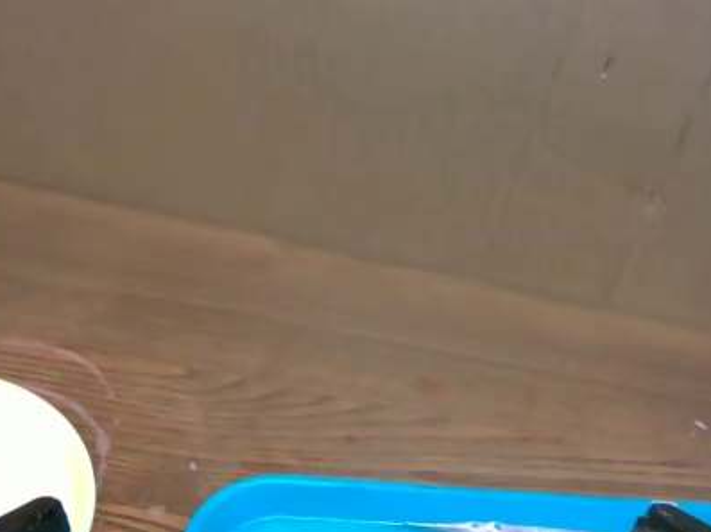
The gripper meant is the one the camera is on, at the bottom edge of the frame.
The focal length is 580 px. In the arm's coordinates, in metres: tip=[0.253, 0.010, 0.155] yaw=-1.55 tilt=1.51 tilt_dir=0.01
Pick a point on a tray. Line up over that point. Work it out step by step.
Tray: pixel (314, 520)
Going straight down, the gripper lands: below the image
Gap right in the image ≈ 0.017 m
Gap up in the image ≈ 0.147 m
Image right, in the arm's axes = (cos(yaw), sin(yaw)) = (cos(-1.55), sin(-1.55)) = (0.021, -1.000)
Image up, in the arm's axes = (-sin(yaw), cos(yaw)) = (1.000, 0.021)
Move = gap right × image right + gap up × image up = 0.017 × (0.021, -1.000) + 0.147 × (1.000, 0.021) = (0.147, -0.014) m
New position = tip + move = (0.253, 0.010) + (0.147, -0.014) = (0.400, -0.004) m
Length of the move = √(0.147² + (-0.014)²) = 0.148 m
Already lined up (within 0.02 m)? 0.148 ≥ 0.02, so no
